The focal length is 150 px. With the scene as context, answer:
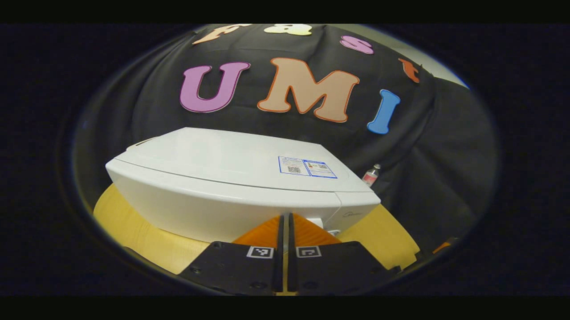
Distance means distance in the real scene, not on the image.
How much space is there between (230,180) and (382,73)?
681mm

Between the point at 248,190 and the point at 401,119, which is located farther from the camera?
the point at 401,119

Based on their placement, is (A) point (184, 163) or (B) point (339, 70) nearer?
(A) point (184, 163)

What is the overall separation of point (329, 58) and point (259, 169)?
0.560 m

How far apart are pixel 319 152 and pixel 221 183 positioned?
201mm

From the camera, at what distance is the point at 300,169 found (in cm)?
18.5

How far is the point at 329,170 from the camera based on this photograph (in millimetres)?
199

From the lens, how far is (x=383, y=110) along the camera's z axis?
1.453 feet

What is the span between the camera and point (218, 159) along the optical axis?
16.6cm

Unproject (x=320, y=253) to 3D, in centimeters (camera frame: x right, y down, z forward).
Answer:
(2.1, 6.1, 6.6)

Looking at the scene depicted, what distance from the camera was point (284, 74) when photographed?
400 millimetres

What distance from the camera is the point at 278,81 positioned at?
413 mm

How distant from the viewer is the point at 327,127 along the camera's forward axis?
0.508 m

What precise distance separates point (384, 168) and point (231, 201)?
711 mm

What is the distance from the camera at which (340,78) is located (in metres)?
0.413

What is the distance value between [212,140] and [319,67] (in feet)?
1.569

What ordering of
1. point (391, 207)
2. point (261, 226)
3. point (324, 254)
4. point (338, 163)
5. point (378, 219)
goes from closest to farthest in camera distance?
point (324, 254), point (261, 226), point (338, 163), point (378, 219), point (391, 207)

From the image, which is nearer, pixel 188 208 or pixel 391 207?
pixel 188 208

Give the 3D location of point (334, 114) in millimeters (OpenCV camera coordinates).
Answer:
(184, -204, 478)

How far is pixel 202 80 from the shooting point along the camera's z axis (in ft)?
1.313

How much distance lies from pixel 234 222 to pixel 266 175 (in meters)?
0.071

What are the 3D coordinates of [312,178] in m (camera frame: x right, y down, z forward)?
(0.033, 0.022, 0.171)

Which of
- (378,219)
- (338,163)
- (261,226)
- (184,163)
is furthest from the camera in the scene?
(378,219)
